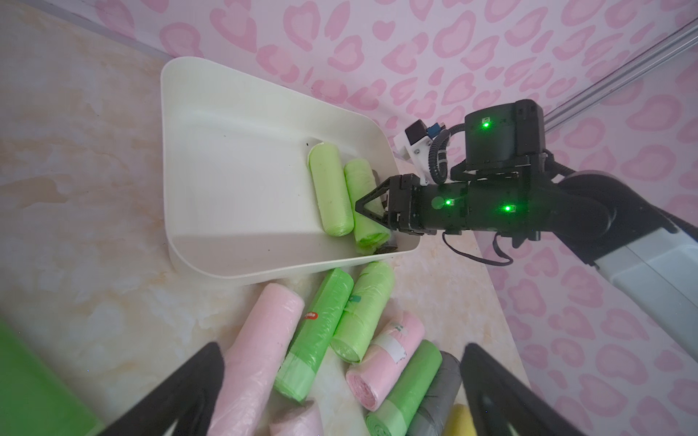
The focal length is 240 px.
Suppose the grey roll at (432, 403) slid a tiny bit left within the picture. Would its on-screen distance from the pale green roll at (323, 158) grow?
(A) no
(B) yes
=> A
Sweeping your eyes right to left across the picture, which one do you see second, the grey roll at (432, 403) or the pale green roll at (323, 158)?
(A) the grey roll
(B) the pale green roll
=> B
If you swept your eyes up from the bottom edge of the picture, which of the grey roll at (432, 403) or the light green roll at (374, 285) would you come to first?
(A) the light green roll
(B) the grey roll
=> B
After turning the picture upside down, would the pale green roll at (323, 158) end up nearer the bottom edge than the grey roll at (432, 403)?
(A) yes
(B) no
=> A
